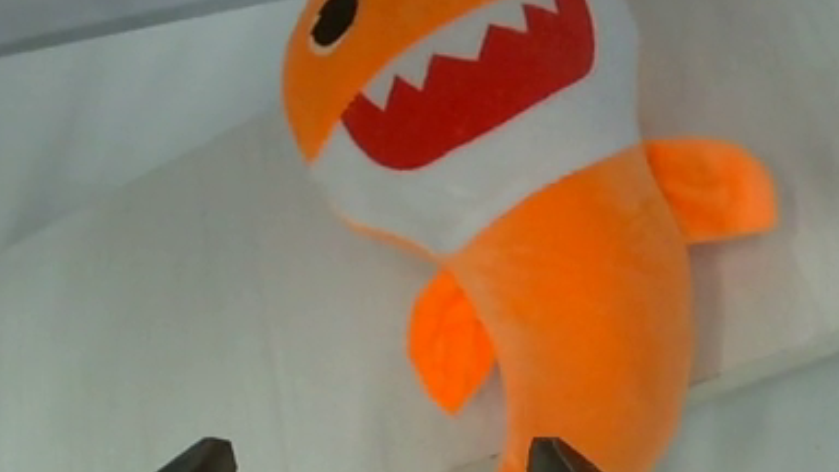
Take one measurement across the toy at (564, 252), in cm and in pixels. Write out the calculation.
Real span ≈ 10.9 cm
Edges: (423, 294), (771, 192)
Span in pixels = sqrt((771 - 423)^2 + (294 - 192)^2) = 363 px
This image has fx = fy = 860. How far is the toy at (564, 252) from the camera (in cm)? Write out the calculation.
Distance = focal length * real span / span in pixels = 860 * 10.9 / 363 = 25.8 cm
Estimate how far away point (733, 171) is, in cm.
25.6
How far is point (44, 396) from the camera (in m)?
0.390
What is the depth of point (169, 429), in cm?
35.2
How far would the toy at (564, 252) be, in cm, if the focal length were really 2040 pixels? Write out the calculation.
Distance = focal length * real span / span in pixels = 2040 * 10.9 / 363 = 61.3 cm
